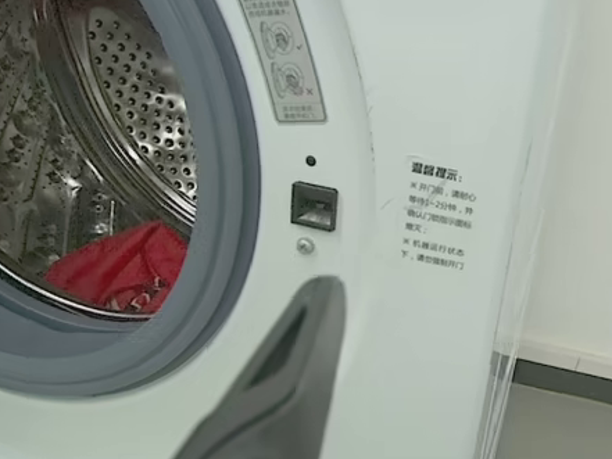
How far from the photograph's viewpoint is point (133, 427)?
463 mm

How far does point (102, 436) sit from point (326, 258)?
0.221 meters

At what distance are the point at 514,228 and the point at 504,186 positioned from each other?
0.069ft

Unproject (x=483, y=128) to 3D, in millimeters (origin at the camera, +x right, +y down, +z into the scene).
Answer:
(73, -43, 278)

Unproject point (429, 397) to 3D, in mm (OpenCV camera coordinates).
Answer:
(61, 85, 339)

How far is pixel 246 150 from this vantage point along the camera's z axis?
1.159ft

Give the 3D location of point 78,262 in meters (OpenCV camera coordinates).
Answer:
(-0.207, 0.032, 0.705)

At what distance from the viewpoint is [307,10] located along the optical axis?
31.1 cm

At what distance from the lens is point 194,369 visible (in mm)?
422

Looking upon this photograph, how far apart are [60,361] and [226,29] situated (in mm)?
243

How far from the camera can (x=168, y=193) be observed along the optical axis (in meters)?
0.851

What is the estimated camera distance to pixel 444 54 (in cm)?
27.4

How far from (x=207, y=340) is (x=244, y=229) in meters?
0.078

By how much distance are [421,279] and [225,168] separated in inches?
4.43

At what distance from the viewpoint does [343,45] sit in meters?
0.306

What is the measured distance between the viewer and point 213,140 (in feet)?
1.152

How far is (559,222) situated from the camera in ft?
2.937

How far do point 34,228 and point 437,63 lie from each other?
0.579m
